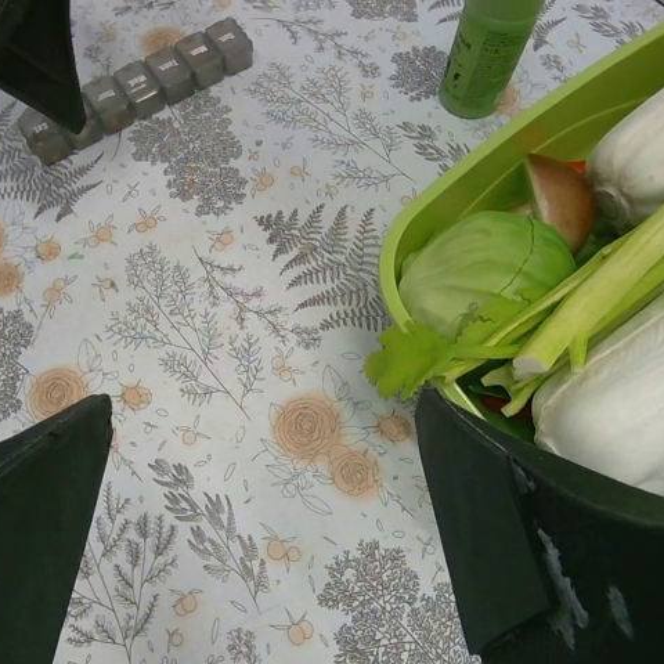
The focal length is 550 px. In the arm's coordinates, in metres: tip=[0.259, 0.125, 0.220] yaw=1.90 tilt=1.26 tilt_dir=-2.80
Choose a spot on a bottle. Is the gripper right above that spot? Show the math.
Bottle: at (494, 31)
Where the gripper would land: (283, 493)
Offset right in the image ~ 0.147 m
Offset up in the image ~ 0.288 m
Image right, in the arm's axes = (cos(yaw), sin(yaw)) = (cos(1.90), sin(1.90)) = (-0.323, 0.946)
Image up, in the arm's axes = (-sin(yaw), cos(yaw)) = (-0.946, -0.323)
Move = offset right * image right + offset up * image up = 0.147 * (-0.323, 0.946) + 0.288 * (-0.946, -0.323) = (-0.320, 0.046) m
Goal = tip + move = (0.259, 0.125) + (-0.320, 0.046) = (-0.061, 0.171) m
Length of the move = sqrt((-0.320)**2 + 0.046**2) = 0.323 m
Lined up (within 0.02 m)? 0.323 >= 0.02, so no
